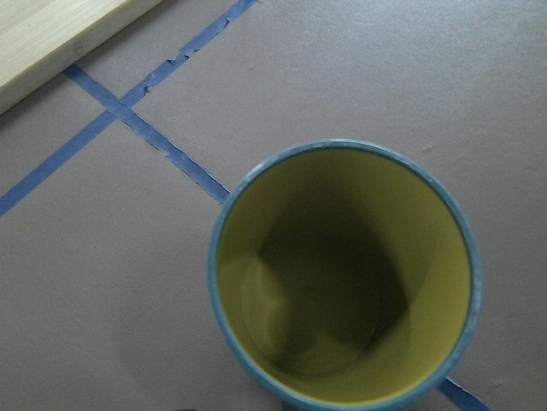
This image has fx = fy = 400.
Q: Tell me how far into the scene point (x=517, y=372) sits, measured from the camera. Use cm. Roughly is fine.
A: It's roughly 20 cm from the lens.
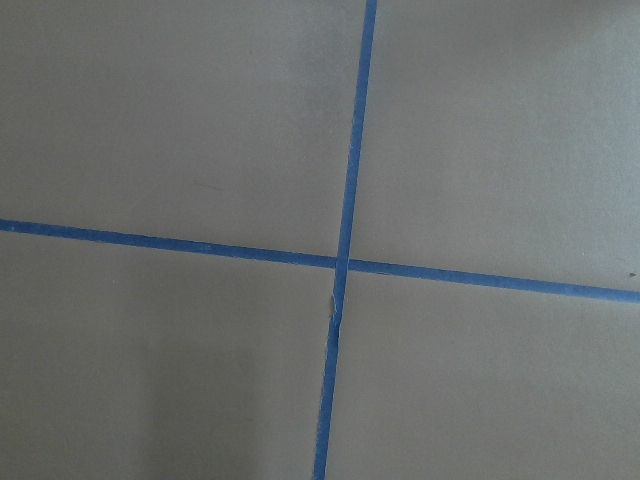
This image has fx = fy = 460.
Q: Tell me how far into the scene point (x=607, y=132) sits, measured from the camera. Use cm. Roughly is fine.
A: It's roughly 43 cm from the lens.
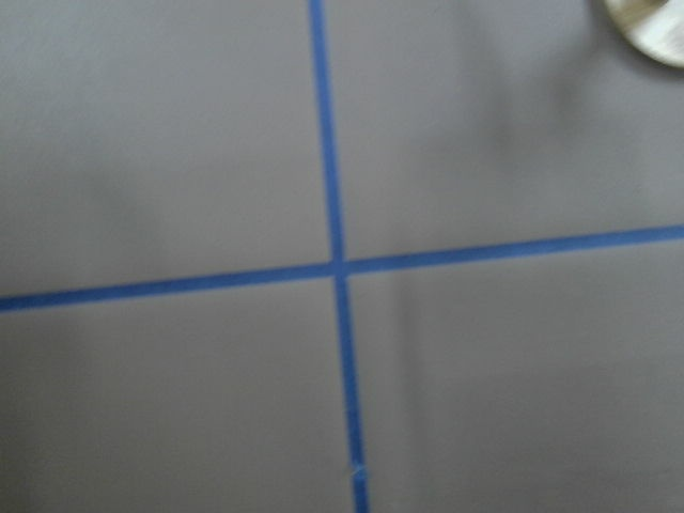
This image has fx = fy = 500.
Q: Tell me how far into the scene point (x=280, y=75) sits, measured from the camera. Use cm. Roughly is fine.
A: It's roughly 33 cm from the lens.
